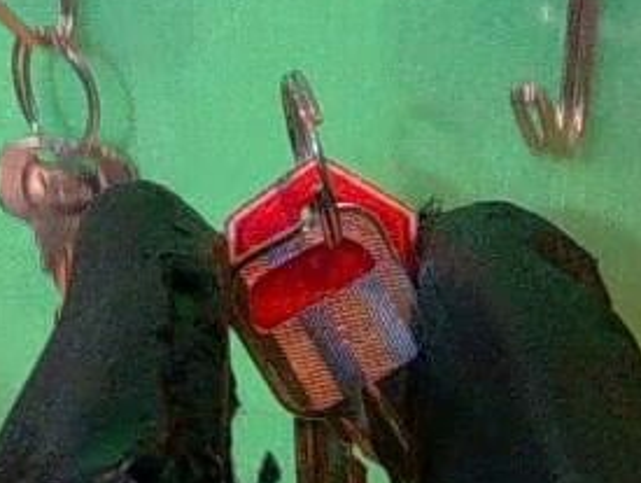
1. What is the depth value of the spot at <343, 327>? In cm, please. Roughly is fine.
10 centimeters
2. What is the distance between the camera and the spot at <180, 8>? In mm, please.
165 millimeters
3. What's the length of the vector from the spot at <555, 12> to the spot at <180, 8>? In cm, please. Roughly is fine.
7 centimeters
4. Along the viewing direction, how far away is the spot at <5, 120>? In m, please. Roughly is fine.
0.21 meters
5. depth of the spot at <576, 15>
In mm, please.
122 millimeters
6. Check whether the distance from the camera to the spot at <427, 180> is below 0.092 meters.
Nope
